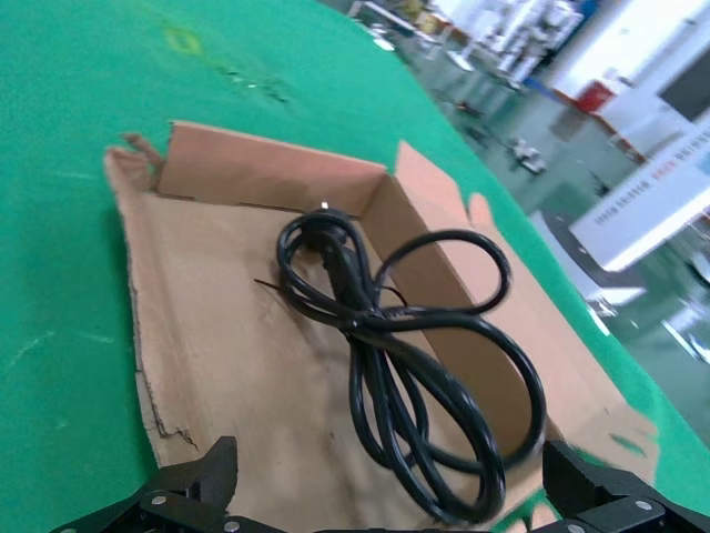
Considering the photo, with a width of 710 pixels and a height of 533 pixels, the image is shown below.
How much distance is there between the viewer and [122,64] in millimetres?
352

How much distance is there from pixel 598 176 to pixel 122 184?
17.859 ft

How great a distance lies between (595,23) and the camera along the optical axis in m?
5.499

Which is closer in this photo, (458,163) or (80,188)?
(80,188)

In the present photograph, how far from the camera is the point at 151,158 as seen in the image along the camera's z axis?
260 mm

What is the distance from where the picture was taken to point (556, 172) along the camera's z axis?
410.4cm

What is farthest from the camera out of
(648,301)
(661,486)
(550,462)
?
(648,301)

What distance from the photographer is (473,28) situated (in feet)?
16.730

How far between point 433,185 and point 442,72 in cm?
440.2

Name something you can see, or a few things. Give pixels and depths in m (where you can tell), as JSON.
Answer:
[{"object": "cord", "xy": [412, 345]}, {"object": "box", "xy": [222, 333], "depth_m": 0.242}]

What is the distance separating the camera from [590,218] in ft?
7.175

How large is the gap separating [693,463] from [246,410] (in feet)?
1.435

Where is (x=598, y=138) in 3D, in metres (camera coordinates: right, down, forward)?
(3.517, -1.908, 6.285)

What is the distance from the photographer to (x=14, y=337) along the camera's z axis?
0.615ft

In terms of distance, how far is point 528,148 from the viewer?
3909mm

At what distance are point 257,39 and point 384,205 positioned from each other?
0.312 metres

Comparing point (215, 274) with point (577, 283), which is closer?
point (215, 274)

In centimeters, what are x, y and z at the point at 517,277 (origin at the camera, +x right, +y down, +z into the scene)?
(17.7, 0.9, 47.9)
